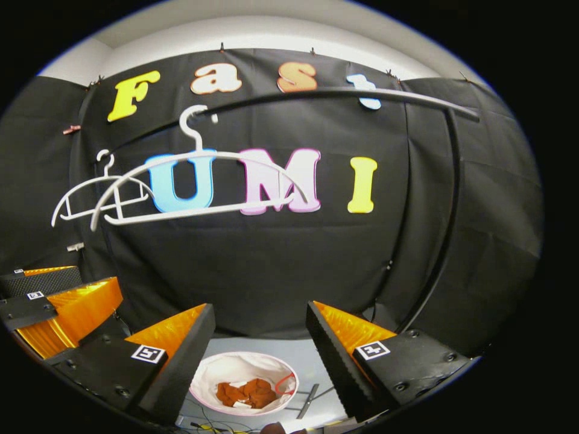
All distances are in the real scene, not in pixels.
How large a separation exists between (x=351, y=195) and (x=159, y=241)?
0.967 meters

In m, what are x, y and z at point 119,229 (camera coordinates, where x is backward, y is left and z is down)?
(-0.613, 0.749, 0.062)

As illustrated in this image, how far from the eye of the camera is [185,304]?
836 mm

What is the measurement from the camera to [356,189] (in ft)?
3.116

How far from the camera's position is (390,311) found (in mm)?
1144

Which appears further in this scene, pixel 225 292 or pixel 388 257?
pixel 388 257

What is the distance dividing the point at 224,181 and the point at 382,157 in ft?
2.842

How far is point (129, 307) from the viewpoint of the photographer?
627 millimetres

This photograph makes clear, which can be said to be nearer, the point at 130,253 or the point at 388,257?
the point at 130,253

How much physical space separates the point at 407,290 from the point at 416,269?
193 mm

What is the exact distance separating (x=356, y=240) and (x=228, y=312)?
0.840 metres

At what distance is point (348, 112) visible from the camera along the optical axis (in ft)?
2.849

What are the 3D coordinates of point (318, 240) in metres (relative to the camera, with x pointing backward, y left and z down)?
(-0.952, -0.145, 0.133)

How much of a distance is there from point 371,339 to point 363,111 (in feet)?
3.861

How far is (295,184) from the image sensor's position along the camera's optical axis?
1.138ft

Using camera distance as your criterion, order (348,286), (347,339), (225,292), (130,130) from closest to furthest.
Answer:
(347,339)
(130,130)
(225,292)
(348,286)

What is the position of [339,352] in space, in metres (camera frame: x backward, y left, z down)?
(-0.073, -0.030, 0.077)

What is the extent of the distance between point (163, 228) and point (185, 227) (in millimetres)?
109

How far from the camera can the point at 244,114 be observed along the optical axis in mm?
747

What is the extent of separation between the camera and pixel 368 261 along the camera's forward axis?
42.97 inches

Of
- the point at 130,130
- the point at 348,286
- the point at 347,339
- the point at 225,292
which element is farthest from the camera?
the point at 348,286

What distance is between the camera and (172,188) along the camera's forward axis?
2.361ft
